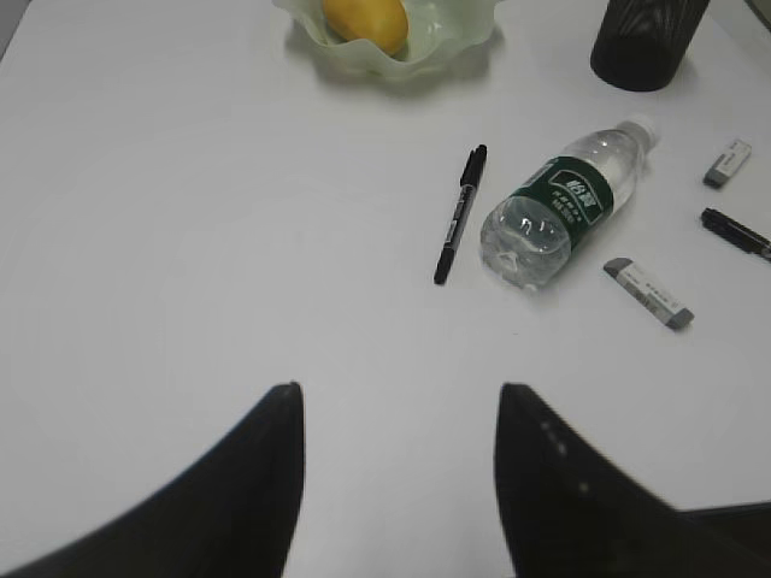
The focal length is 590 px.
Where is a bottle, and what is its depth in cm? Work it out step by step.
Location: (534, 231)
Opposite edges: (543, 168), (598, 223)
Size in the image = sqrt((598 - 543)^2 + (223 - 168)^2) = 78 px
Real size: about 5.2 cm
Depth = focal length * real size / size in the image = 590 * 5.2 / 78 = 39.3 cm
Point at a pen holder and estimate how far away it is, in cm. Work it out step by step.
Location: (643, 39)
Opposite edges: (602, 22), (685, 51)
Size in the image = sqrt((685 - 602)^2 + (51 - 22)^2) = 88 px
Real size: about 7.4 cm
Depth = focal length * real size / size in the image = 590 * 7.4 / 88 = 49.6 cm
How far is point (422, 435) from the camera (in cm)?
34.9
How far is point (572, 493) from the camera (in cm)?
7.9
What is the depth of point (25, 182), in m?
0.46
